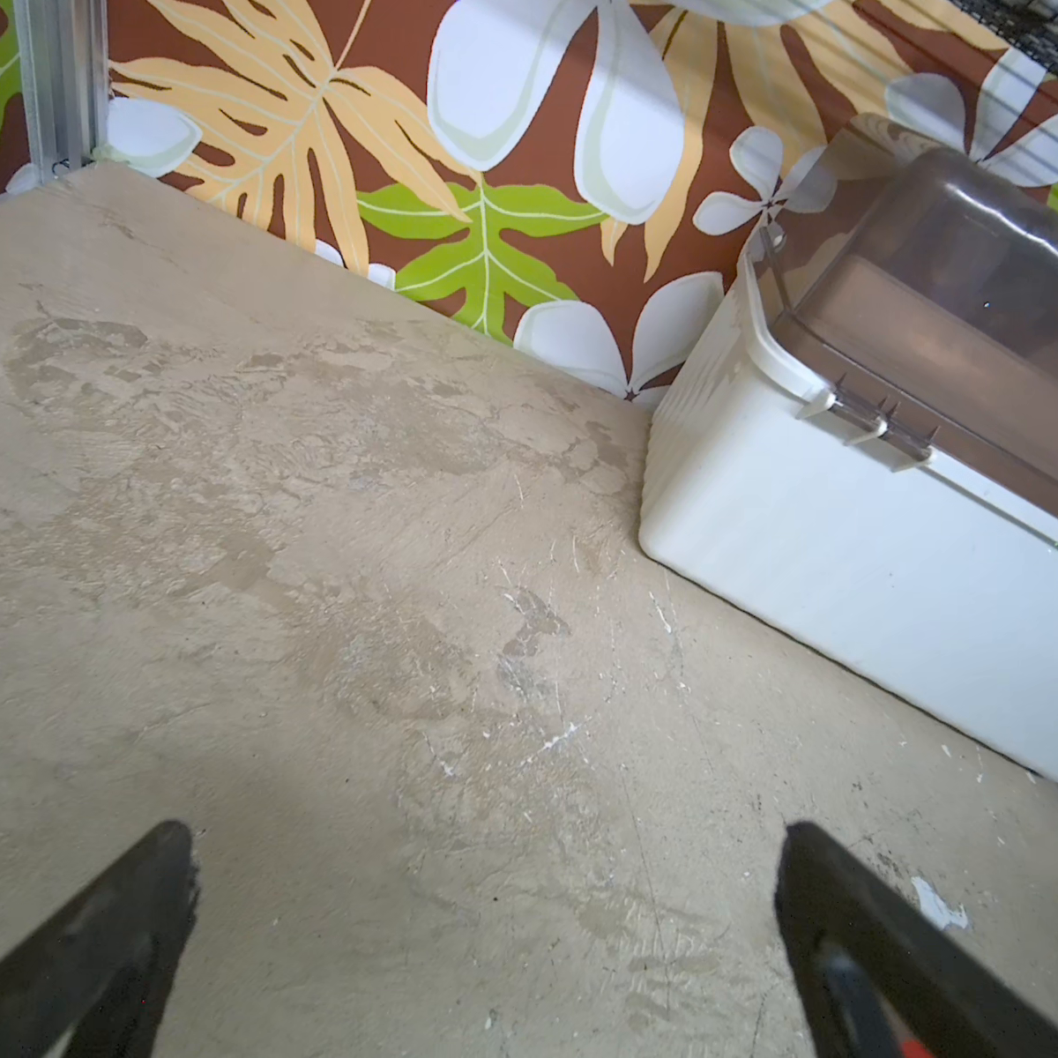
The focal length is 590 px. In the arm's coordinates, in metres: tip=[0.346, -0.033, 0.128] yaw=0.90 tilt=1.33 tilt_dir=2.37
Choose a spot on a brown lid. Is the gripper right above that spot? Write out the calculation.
Brown lid: at (944, 299)
Where the gripper would land: (320, 1027)
Offset right in the picture ~ 0.178 m
Offset up in the picture ~ 0.204 m
Picture right, in the arm's axes = (cos(yaw), sin(yaw)) = (cos(0.90), sin(0.90)) = (0.622, 0.783)
Picture up, in the arm's axes = (-sin(yaw), cos(yaw)) = (-0.783, 0.622)
Move = offset right * picture right + offset up * picture up = 0.178 * (0.622, 0.783) + 0.204 * (-0.783, 0.622) = (-0.049, 0.266) m
New position = tip + move = (0.346, -0.033) + (-0.049, 0.266) = (0.297, 0.233) m
Length of the move = sqrt((-0.049)**2 + 0.266**2) = 0.270 m
Lined up (within 0.02 m)? 0.270 >= 0.02, so no
